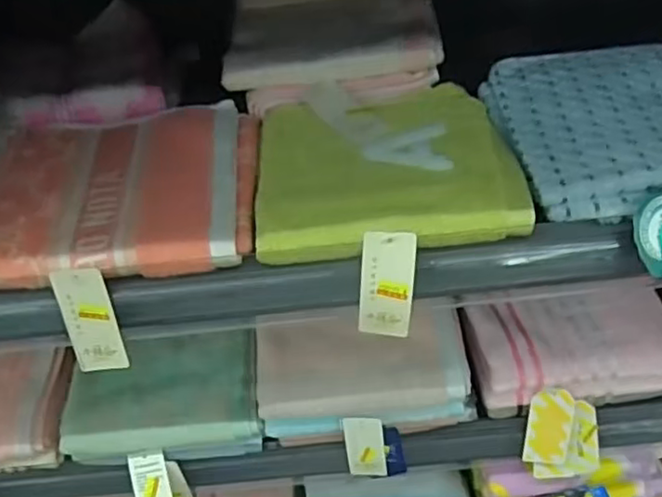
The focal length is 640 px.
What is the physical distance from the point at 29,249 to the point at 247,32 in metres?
0.28

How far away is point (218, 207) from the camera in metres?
0.46

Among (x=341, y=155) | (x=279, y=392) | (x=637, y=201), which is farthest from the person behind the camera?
(x=279, y=392)

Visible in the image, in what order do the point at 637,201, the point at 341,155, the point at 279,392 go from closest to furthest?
the point at 637,201 → the point at 341,155 → the point at 279,392

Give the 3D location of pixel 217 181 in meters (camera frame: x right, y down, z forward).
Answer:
(-0.083, -0.048, 0.480)

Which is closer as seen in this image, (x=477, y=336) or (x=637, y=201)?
(x=637, y=201)

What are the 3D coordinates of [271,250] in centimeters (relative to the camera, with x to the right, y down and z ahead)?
(-4.0, 0.2, 43.3)

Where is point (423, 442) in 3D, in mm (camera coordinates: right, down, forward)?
(92, 192, 619)

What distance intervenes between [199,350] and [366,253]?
28.7 centimetres

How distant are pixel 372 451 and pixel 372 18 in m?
0.39

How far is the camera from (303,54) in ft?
1.86

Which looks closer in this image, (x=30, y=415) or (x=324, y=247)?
(x=324, y=247)

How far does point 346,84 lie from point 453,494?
0.49 meters

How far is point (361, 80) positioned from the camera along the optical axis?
545mm

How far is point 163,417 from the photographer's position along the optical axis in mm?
610

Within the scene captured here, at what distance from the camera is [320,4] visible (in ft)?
1.98

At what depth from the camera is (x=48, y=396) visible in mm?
634

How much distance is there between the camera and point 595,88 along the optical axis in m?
0.51

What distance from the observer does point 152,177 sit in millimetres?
488

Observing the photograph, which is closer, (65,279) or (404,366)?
(65,279)

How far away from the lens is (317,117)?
52.4 cm

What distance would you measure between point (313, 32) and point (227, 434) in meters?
0.37

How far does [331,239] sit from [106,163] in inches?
7.88
